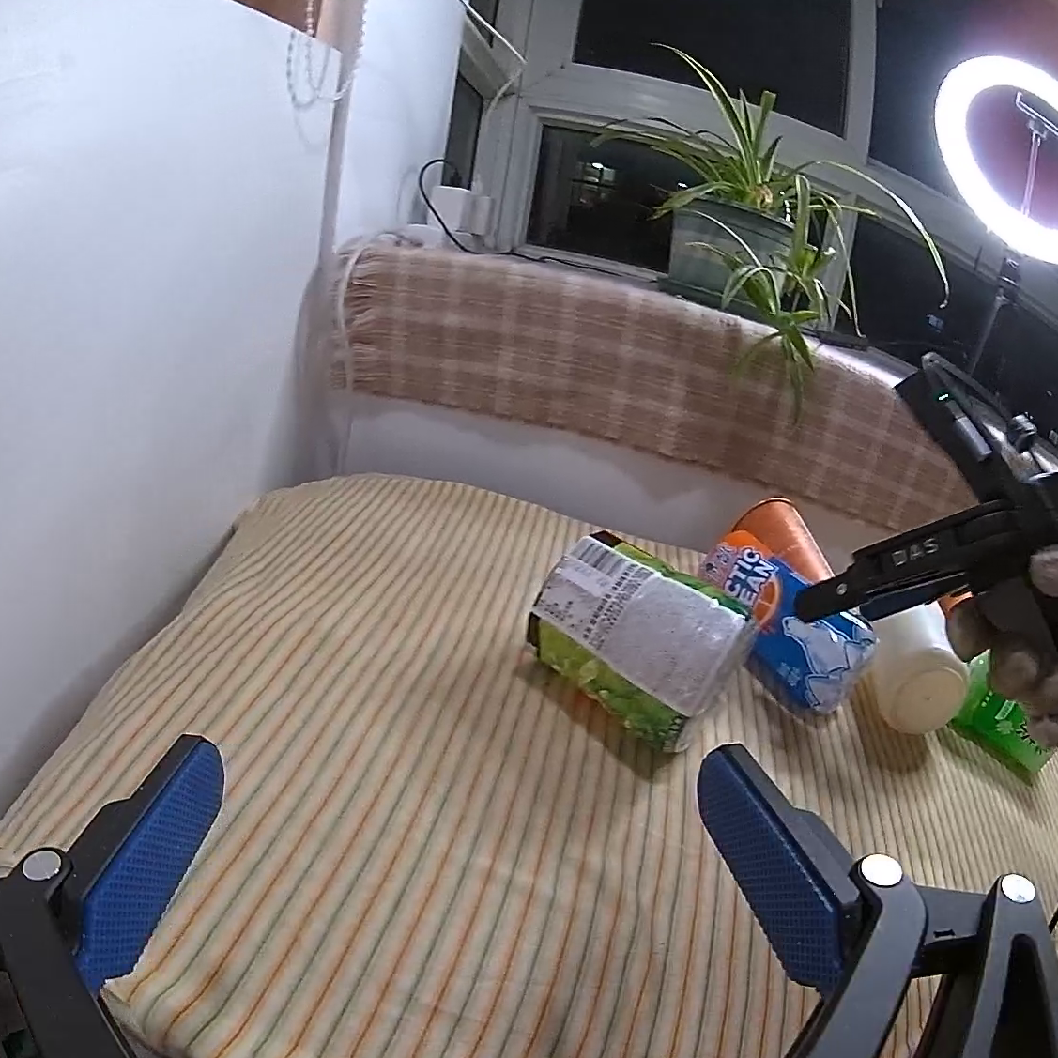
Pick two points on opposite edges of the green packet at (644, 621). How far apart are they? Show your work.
Physical size ≈ 7.4 cm
Edges: (593, 697), (678, 571)
Size in the image = √((678 - 593)² + (697 - 571)²) = 152 px
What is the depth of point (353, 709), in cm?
27.1
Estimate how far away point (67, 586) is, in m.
0.282
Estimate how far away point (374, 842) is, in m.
0.214
